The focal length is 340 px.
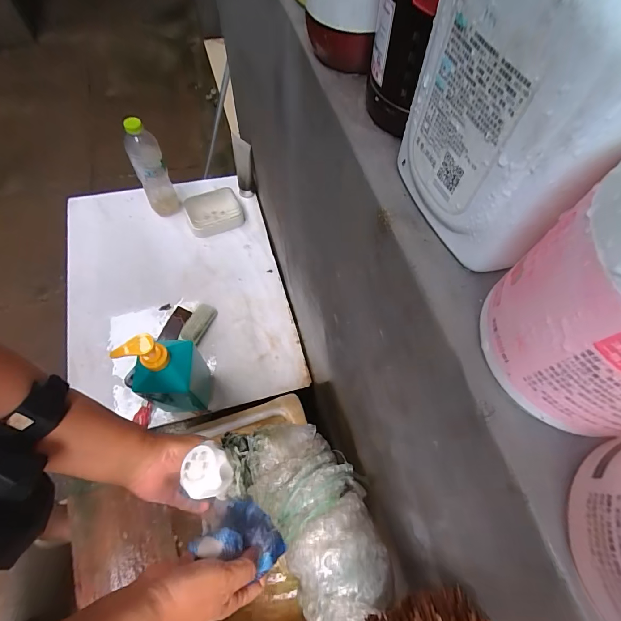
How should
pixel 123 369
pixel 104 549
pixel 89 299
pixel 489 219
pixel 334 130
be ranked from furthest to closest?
pixel 89 299 → pixel 123 369 → pixel 104 549 → pixel 334 130 → pixel 489 219

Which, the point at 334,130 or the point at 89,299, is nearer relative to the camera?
the point at 334,130

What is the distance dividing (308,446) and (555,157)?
0.28 m

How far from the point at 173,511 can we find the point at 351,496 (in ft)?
1.17

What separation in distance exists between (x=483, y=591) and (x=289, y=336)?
580 millimetres

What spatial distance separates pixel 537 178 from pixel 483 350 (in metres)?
0.07

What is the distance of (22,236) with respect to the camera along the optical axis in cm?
122.1

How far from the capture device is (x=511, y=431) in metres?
0.14

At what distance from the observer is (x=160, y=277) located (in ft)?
2.60

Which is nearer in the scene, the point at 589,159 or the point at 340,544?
the point at 589,159

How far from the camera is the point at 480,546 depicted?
17.3 cm

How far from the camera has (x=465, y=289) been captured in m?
0.17

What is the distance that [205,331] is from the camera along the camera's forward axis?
0.73 m

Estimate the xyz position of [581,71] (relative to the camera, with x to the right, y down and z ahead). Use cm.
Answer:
(7.2, -6.3, 9.1)

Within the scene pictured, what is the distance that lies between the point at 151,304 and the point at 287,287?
0.980 ft

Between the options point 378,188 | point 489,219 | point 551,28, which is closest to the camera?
point 551,28

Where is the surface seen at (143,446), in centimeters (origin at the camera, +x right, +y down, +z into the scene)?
(-17.7, 14.5, 36.5)

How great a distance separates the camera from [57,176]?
162.3 cm

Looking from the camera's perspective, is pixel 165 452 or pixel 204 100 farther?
pixel 204 100

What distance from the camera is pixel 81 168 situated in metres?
1.61

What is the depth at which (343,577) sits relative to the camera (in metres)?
0.25

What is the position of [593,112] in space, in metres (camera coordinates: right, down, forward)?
(0.078, -0.054, 0.095)

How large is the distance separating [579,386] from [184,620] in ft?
1.24
